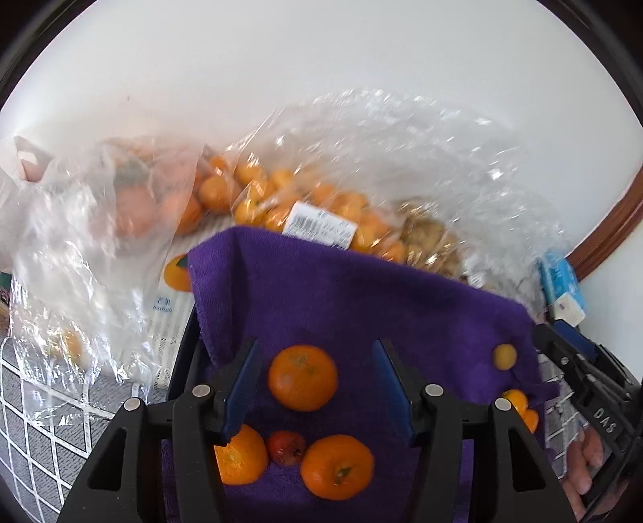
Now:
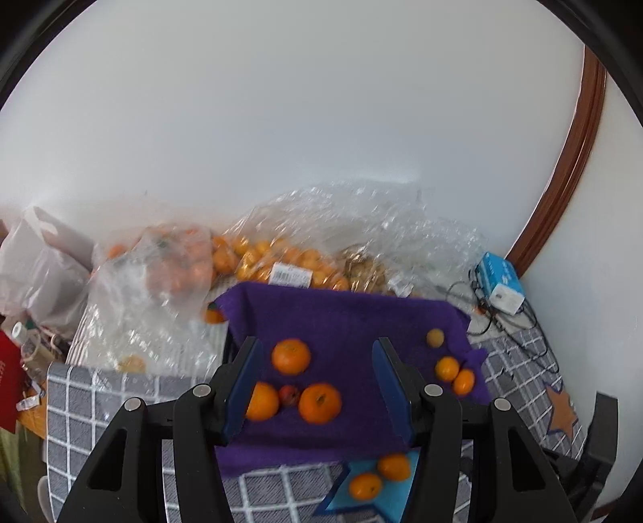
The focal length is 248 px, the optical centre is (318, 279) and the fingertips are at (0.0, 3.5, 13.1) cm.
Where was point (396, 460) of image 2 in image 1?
out of view
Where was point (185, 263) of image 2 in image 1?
[154, 190]
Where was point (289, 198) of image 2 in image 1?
[336, 100]
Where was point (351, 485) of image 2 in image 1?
out of view
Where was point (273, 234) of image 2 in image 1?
[300, 157]
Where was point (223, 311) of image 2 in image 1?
[192, 273]
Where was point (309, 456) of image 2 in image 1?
out of view
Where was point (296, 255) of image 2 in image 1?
[332, 195]
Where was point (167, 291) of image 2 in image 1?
[115, 233]
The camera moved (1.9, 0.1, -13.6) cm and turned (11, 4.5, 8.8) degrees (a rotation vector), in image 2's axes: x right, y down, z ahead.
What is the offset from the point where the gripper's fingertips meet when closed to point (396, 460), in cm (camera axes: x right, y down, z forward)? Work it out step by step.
In image 1: out of view, so can't triangulate
Estimated depth ≈ 18.9 cm
Right of the camera ≈ 7.8 cm
Down from the camera ≈ 18.0 cm
Offset = (right, down, depth) - fingertips = (7.8, 18.0, 18.9) - (0.0, 3.5, 13.1) = (7.8, 14.5, 5.8) cm
Would the fingertips close on that exact spot? no
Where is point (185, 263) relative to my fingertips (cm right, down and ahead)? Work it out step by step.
In image 1: (154, 190)
Lens distortion: too large to triangulate
Estimated depth ≈ 29.0 cm
Right of the camera ≈ -17.2 cm
Down from the camera ≈ -2.1 cm
Offset = (right, down, depth) - fingertips = (-17.2, -2.1, 29.0) - (0.0, 3.5, 13.1) = (-17.2, -5.6, 15.9) cm
Would the fingertips close on that exact spot? no
